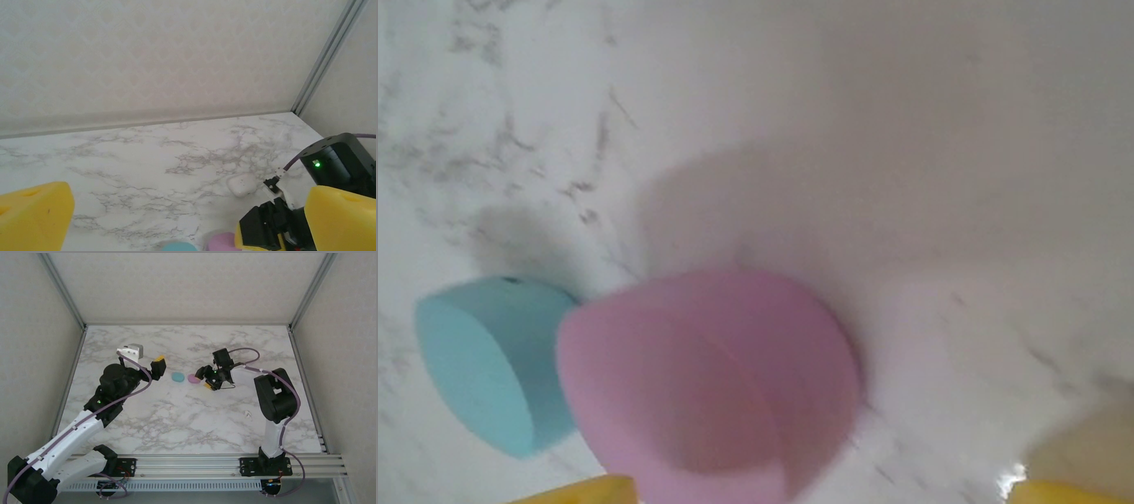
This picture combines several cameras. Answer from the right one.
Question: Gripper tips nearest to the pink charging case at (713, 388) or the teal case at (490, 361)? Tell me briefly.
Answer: Go with the pink charging case.

